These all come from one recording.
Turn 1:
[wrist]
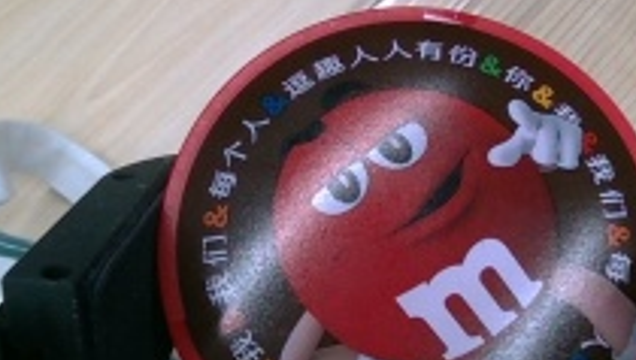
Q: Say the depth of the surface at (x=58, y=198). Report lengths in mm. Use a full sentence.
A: By my estimate, the surface at (x=58, y=198) is 299 millimeters from the camera.
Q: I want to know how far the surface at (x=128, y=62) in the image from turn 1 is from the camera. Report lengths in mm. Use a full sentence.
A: By my estimate, the surface at (x=128, y=62) in the image from turn 1 is 317 millimeters from the camera.
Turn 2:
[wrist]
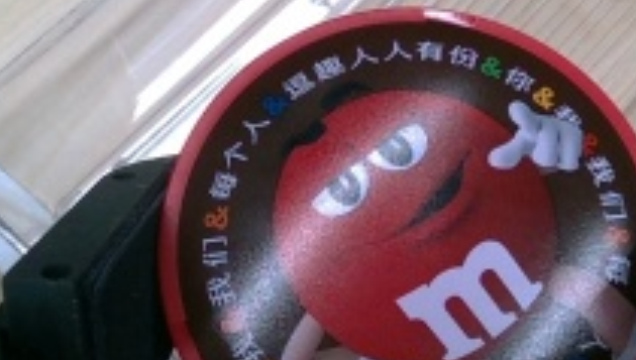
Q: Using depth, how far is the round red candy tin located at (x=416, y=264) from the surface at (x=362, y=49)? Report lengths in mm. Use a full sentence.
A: The distance from the round red candy tin located at (x=416, y=264) to the surface at (x=362, y=49) is 26 millimeters.
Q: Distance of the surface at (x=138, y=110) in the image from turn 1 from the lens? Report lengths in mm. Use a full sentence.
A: The scene depth at the surface at (x=138, y=110) in the image from turn 1 is 310 millimeters.
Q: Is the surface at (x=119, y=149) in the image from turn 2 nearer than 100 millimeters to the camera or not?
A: No
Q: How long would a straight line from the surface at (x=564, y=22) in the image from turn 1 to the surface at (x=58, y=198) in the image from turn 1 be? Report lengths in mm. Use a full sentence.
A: The distance from the surface at (x=564, y=22) in the image from turn 1 to the surface at (x=58, y=198) in the image from turn 1 is 248 millimeters.
